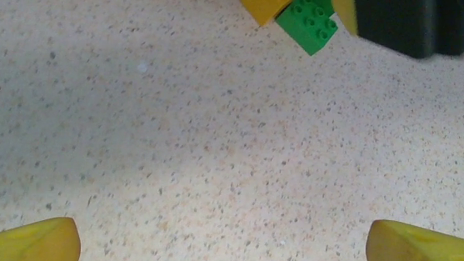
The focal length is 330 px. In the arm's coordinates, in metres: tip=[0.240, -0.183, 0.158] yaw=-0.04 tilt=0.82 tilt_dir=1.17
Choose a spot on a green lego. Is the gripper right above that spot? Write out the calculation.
Green lego: at (305, 20)
Going straight down, the gripper lands at: (148, 220)
Offset right in the picture ≈ 0.122 m
Offset up in the picture ≈ 0.170 m
Picture right, in the arm's axes = (cos(yaw), sin(yaw)) = (cos(-0.04), sin(-0.04)) = (0.999, -0.040)
Picture up, in the arm's axes = (-sin(yaw), cos(yaw)) = (0.040, 0.999)
Move = offset right · picture right + offset up · picture up = 0.122 · (0.999, -0.040) + 0.170 · (0.040, 0.999) = (0.129, 0.165) m
Goal = tip + move = (0.240, -0.183) + (0.129, 0.165) = (0.369, -0.018) m
Length of the move = √(0.129² + 0.165²) = 0.209 m
Lined up (within 0.02 m)? 0.209 ≥ 0.02, so no
